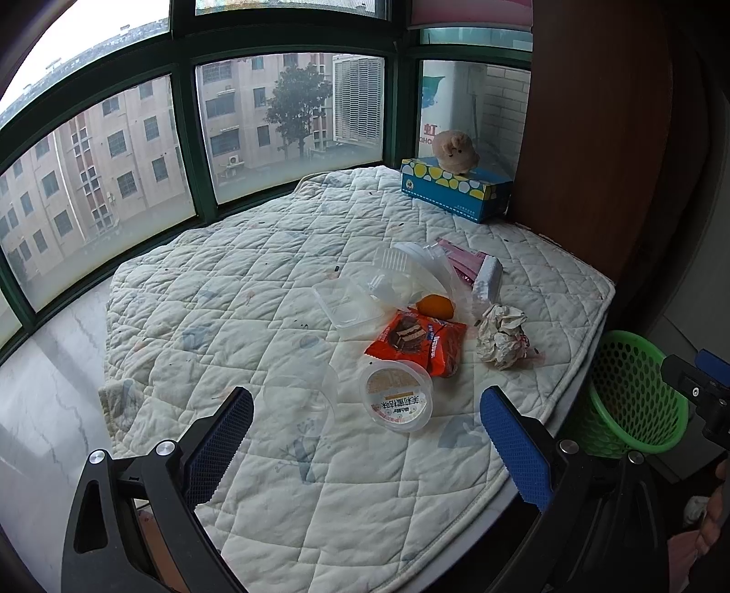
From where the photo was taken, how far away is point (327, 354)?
30.6 cm

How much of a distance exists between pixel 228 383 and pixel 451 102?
44.69 inches

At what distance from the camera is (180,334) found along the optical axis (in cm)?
32.2

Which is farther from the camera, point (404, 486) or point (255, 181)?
point (255, 181)

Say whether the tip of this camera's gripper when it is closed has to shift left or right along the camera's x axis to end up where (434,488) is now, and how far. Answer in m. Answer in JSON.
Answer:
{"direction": "right", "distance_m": 0.059}

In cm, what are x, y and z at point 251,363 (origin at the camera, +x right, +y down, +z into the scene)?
(-12.7, 6.0, 29.6)

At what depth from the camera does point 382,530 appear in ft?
0.56

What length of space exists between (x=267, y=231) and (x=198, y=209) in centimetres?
23.3

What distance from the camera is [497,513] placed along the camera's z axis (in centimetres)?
17.6

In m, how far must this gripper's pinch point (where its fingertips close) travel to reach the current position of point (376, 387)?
0.12

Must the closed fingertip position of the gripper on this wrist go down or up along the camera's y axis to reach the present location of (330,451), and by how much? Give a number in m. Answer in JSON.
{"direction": "down", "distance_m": 0.090}

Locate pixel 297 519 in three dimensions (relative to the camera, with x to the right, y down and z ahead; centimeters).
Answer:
(-5.4, 17.0, 17.8)

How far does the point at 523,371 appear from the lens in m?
0.28

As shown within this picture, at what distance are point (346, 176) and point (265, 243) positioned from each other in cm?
36.2

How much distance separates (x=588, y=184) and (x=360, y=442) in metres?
0.58

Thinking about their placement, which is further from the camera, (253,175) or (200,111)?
(253,175)

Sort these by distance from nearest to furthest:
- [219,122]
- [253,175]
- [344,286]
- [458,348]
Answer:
[458,348] < [344,286] < [219,122] < [253,175]

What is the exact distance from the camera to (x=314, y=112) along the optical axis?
0.63 meters

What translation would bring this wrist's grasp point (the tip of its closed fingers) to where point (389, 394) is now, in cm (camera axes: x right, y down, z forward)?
(2.3, 4.1, 11.5)

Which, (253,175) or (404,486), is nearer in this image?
(404,486)

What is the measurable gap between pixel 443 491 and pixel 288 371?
0.20 m

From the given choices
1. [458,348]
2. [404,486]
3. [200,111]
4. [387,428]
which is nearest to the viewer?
[404,486]

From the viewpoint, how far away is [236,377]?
28.1 cm

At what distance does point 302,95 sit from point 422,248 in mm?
612

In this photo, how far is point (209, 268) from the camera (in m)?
0.43

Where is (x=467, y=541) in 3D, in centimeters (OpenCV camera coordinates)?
(8.5, 19.0, 16.1)

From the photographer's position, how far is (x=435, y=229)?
511mm
